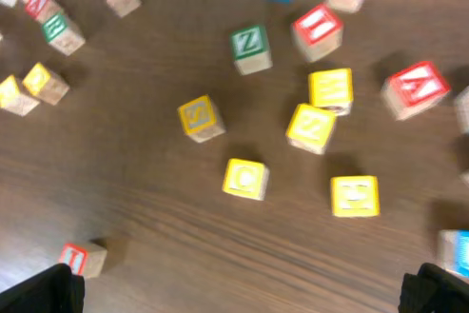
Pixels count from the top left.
Which edge should a side-to-side scan start from, left or right, if the block at column 200, row 114 is meant to come ahead of the yellow cube at column 354, row 188?
(A) right (B) left
(B) left
When passing the yellow cube at column 354, row 188 over to the block at column 200, row 114, does the object travel rightward in the photo?
(A) no (B) yes
(A) no
If a waterline drawn on the image rose steadily from its bottom edge, which of the block at column 200, row 114 or the yellow cube at column 354, row 188 would it reach first?
(A) the block (B) the yellow cube
(B) the yellow cube
